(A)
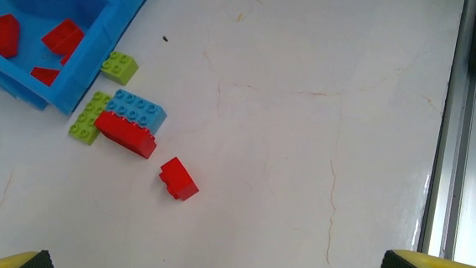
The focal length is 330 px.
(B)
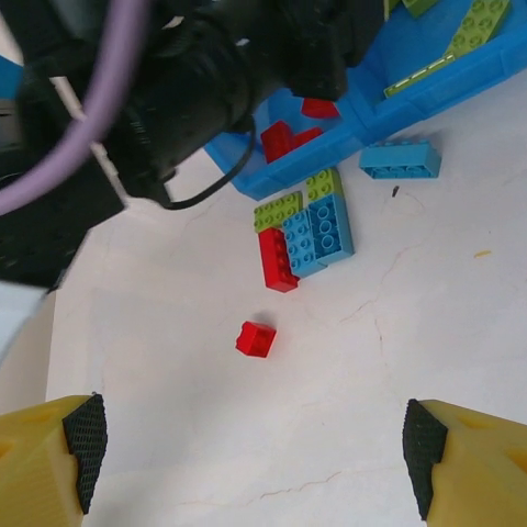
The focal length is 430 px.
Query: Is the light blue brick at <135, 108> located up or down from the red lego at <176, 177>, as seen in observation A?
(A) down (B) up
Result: B
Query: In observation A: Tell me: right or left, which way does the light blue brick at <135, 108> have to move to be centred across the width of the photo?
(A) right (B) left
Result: A
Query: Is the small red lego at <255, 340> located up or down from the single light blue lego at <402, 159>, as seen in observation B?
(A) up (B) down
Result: B
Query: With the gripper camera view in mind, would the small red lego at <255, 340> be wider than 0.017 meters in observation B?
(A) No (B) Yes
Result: B
